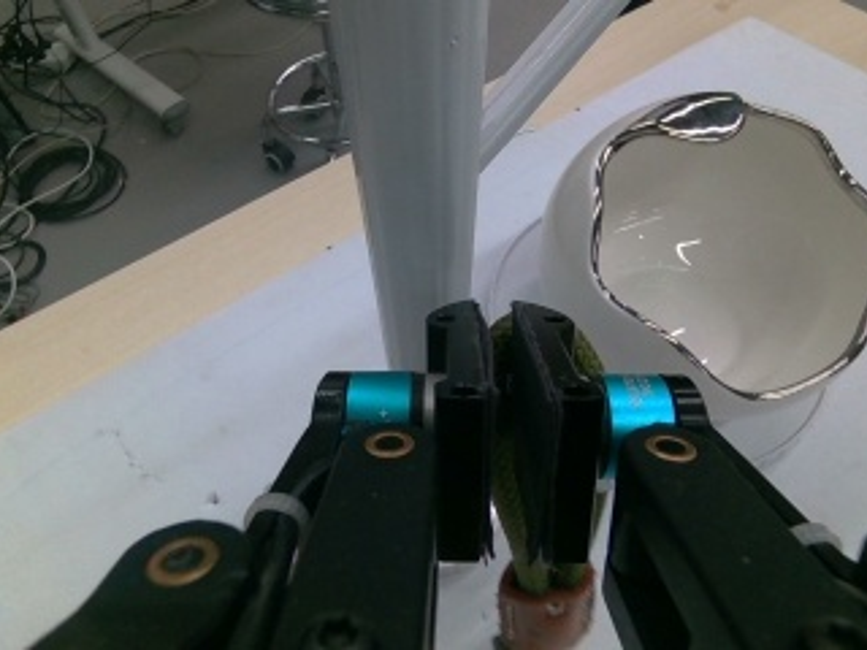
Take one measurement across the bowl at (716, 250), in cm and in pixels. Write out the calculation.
Actual span ≈ 12.9 cm
Edges: (574, 160), (863, 343)
Span in the image = √((863 − 574)² + (343 − 160)²) = 342 px
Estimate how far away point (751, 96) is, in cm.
42.1
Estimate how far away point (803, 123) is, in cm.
23.8
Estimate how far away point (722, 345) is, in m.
0.24
